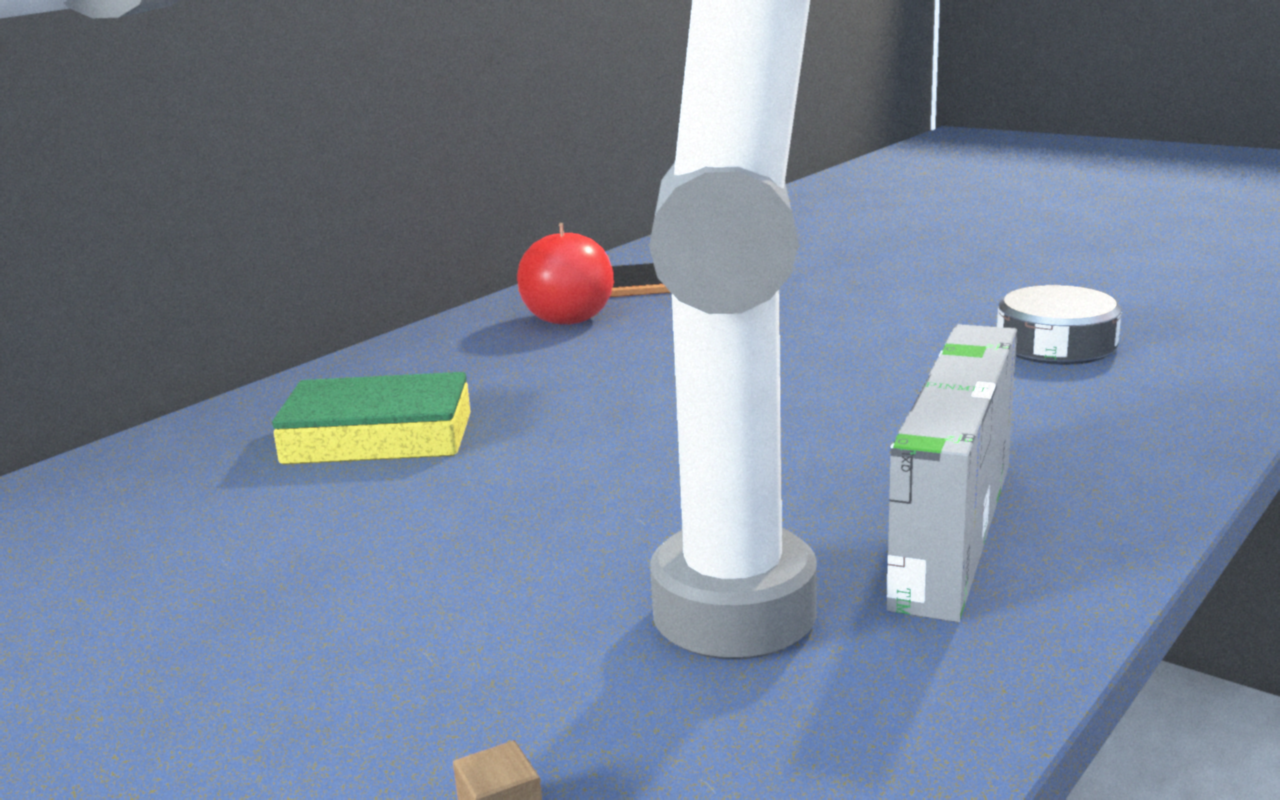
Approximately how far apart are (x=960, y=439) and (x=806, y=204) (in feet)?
2.757

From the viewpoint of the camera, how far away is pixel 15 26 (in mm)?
788

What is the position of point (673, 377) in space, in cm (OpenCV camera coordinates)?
(2.4, -1.6, 90.9)

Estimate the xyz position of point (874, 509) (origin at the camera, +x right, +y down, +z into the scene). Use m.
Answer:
(0.131, 0.061, 0.702)

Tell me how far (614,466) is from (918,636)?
249mm

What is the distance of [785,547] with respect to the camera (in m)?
0.595

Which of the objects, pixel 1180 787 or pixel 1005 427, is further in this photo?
pixel 1180 787

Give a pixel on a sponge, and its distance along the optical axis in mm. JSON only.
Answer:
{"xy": [373, 418], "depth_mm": 788}

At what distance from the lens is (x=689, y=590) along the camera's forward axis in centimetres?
56.6

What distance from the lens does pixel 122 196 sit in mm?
865

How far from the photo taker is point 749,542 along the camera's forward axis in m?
0.565

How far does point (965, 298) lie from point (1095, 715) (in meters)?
0.566

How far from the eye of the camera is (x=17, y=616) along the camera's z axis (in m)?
0.642

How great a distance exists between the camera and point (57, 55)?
812 mm

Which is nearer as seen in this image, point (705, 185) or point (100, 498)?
point (705, 185)

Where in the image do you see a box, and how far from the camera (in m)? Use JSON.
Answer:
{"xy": [950, 473], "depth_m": 0.564}

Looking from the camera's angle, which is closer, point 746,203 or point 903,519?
point 746,203

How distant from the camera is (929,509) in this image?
57.5cm

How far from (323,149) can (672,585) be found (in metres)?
0.567
